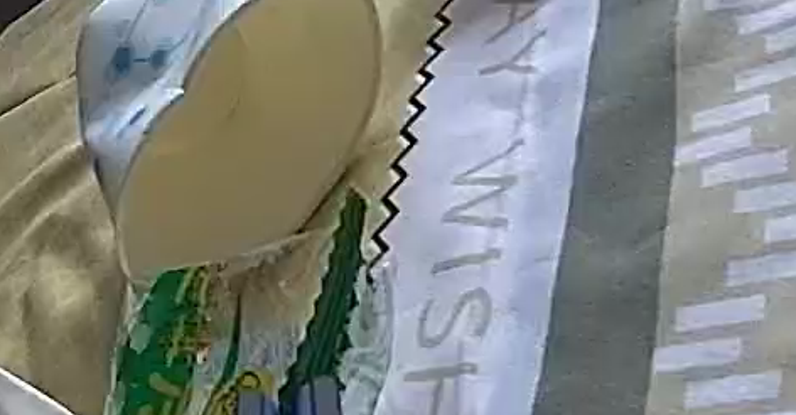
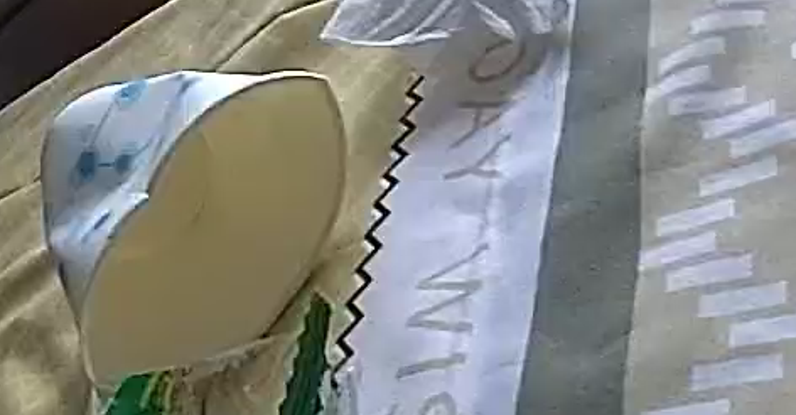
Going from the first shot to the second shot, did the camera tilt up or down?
up
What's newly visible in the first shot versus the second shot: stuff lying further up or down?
down
